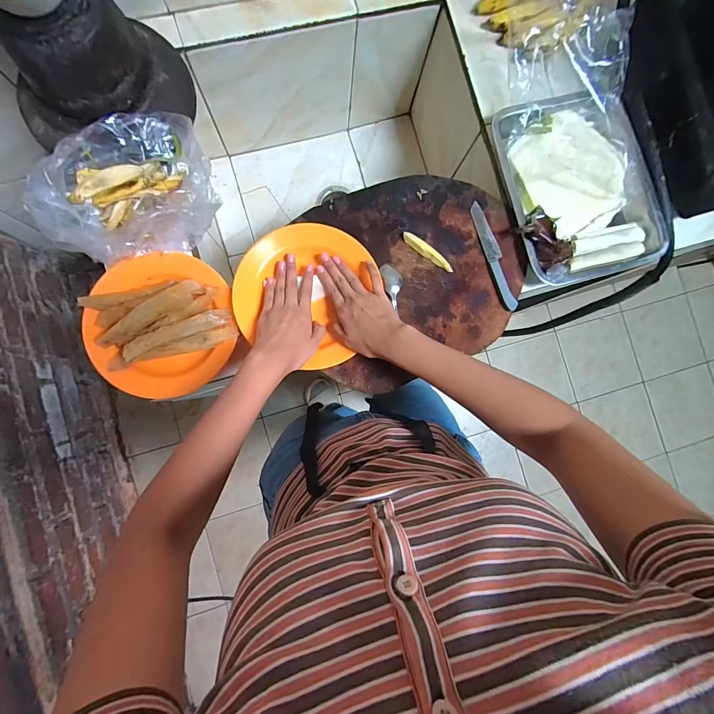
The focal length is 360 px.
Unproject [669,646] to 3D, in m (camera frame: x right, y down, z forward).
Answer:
(0.130, 0.120, 0.149)

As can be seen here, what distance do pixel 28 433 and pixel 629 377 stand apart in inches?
78.26

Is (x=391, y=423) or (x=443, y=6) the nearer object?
(x=391, y=423)

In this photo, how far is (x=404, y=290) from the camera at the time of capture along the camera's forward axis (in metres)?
0.567

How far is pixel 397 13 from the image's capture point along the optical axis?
0.638m

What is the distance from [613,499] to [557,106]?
62.4 centimetres

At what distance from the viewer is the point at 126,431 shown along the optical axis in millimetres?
1253

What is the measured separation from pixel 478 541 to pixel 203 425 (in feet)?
0.958

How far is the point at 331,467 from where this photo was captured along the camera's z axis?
408 millimetres

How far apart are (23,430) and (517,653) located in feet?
3.770

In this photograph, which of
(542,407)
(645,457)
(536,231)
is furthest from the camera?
(645,457)

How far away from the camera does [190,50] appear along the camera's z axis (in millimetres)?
598

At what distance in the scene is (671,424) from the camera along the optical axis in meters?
1.425

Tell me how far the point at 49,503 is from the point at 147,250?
2.584 ft

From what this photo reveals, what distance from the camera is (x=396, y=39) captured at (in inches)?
26.84

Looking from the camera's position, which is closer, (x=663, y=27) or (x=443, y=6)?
(x=663, y=27)

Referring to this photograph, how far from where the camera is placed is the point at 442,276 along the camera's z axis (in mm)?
574

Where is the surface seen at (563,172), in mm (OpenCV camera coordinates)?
(321, -286, 559)

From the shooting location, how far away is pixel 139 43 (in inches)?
19.41

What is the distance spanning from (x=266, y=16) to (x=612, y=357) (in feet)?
5.081

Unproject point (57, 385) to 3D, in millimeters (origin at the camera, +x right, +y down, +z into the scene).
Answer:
(-862, 82, 1034)

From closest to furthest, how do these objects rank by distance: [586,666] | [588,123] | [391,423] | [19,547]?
1. [586,666]
2. [391,423]
3. [588,123]
4. [19,547]

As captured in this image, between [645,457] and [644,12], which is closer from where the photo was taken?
[644,12]
